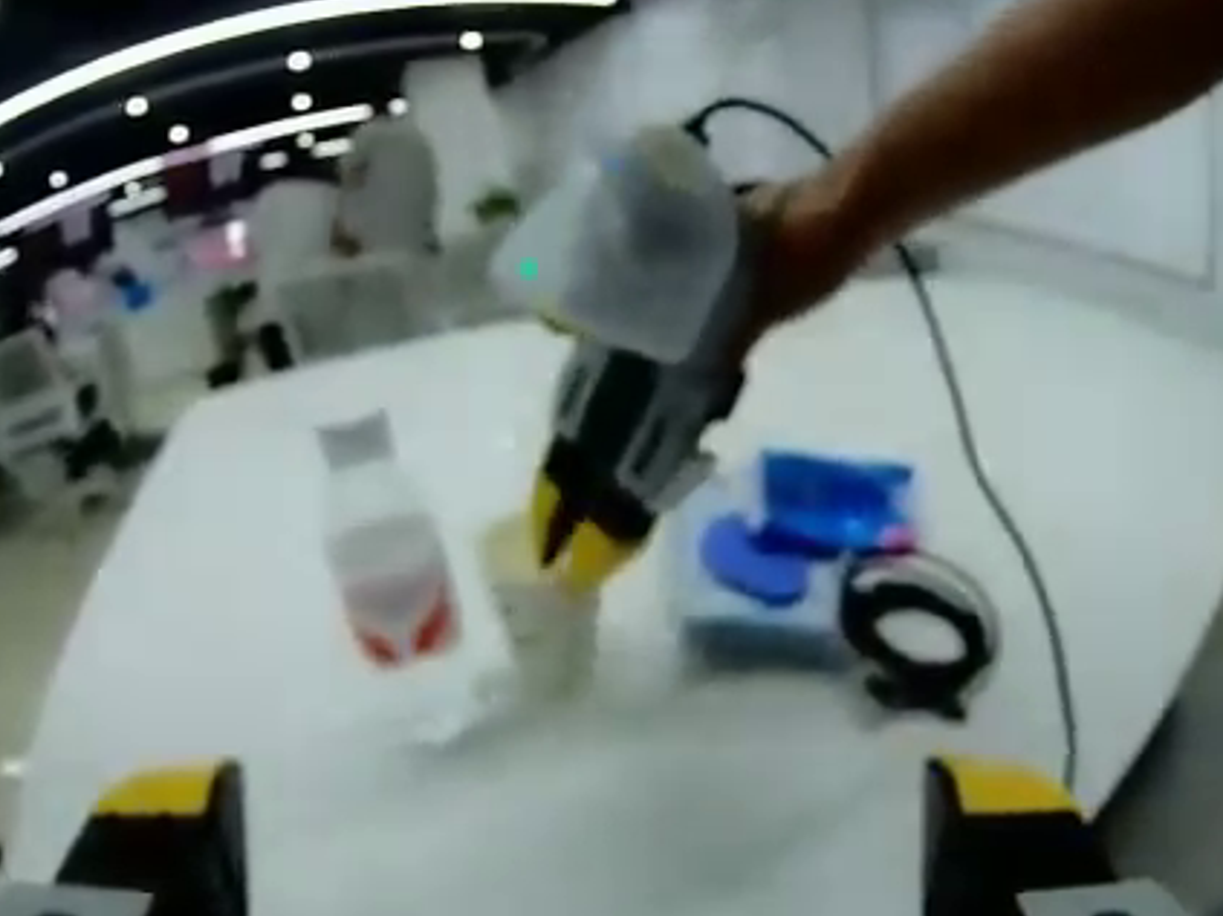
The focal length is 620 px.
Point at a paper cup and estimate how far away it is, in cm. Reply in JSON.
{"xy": [550, 622], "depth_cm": 30.7}
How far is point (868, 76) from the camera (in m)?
2.197
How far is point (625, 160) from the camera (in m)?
0.155
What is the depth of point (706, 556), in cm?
41.0
